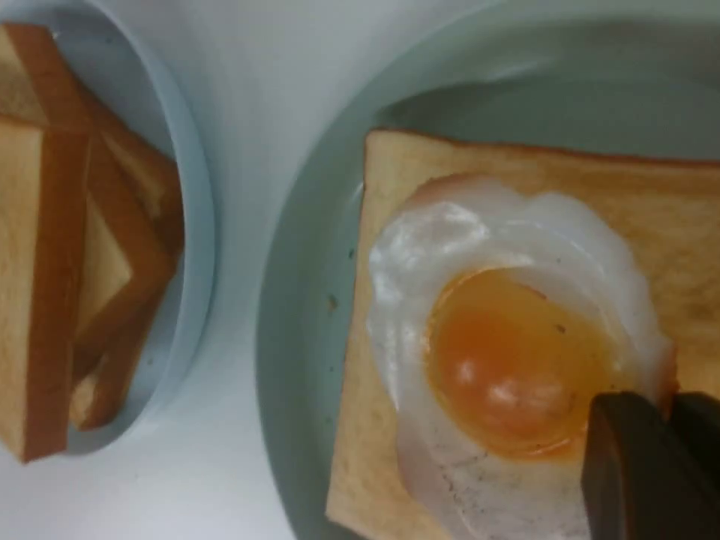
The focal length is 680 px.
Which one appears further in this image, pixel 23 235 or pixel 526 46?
pixel 23 235

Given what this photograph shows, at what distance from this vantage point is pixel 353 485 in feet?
0.621

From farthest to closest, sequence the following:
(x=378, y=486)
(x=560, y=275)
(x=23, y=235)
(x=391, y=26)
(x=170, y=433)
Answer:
1. (x=170, y=433)
2. (x=23, y=235)
3. (x=391, y=26)
4. (x=378, y=486)
5. (x=560, y=275)

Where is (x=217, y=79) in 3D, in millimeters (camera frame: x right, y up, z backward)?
(-56, 75, -272)

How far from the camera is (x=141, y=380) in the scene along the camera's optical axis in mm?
292

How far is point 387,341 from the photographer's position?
0.147 meters

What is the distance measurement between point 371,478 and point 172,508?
0.509 ft

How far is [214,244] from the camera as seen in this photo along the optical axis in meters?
0.266

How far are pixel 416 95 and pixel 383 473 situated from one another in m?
0.108

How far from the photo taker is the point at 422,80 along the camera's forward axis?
20.5 centimetres

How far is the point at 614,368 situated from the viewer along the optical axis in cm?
11.7

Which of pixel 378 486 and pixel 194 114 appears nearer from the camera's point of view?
pixel 378 486

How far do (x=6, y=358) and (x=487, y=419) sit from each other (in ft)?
0.660

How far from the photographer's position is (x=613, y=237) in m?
0.120

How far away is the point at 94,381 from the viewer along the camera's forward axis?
0.281 meters

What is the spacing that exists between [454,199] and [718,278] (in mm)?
56

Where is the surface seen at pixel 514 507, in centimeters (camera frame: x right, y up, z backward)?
(3.1, -4.8, -13.7)

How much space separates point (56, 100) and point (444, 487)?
0.209m

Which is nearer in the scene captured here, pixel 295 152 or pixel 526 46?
pixel 526 46

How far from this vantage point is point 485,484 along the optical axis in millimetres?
139

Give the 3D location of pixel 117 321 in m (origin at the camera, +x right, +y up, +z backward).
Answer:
(-0.093, -0.020, -0.265)

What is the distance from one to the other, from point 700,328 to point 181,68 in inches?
8.73

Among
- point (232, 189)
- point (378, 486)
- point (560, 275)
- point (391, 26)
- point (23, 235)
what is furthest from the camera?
point (232, 189)
